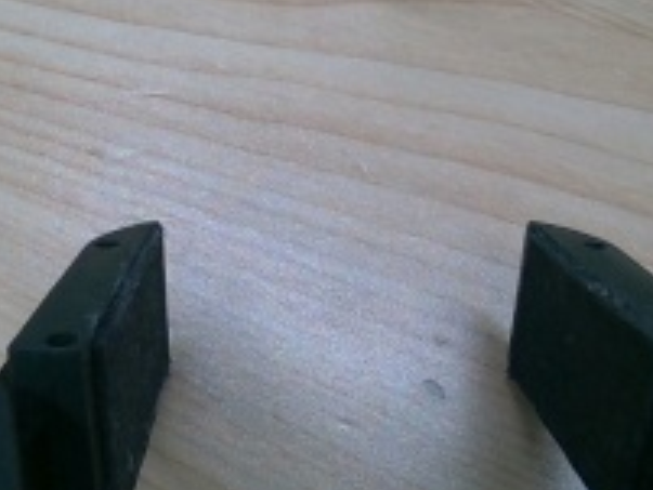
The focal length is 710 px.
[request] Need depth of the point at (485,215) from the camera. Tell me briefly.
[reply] Maybe 13.0 centimeters.
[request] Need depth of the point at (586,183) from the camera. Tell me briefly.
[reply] Maybe 13.4 centimeters.
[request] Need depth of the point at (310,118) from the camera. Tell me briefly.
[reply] Maybe 13.9 centimeters.
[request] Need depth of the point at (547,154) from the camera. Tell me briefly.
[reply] Maybe 13.7 centimeters.
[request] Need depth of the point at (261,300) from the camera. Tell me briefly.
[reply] Maybe 11.9 centimeters.
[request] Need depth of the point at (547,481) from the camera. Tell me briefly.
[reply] Maybe 10.6 centimeters.
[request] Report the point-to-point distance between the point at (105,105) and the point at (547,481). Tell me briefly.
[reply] Approximately 10.4 centimeters.
